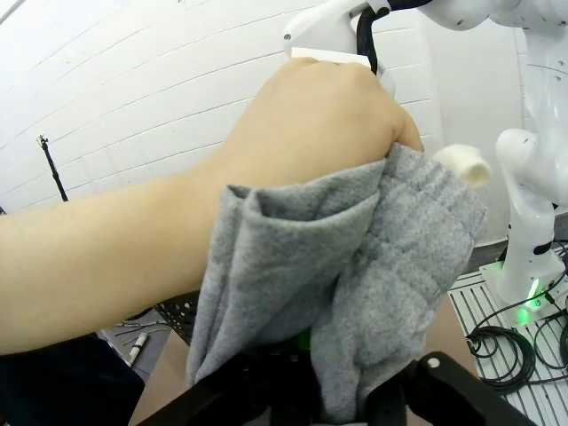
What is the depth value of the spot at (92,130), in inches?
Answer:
~70.8 inches
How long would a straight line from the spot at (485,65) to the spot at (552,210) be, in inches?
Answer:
~50.0 inches
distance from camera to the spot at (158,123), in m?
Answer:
~1.737 meters
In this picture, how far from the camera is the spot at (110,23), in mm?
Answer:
~1488 millimeters
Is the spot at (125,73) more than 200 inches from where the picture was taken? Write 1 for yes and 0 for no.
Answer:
0
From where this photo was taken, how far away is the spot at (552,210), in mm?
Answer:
~525 millimeters
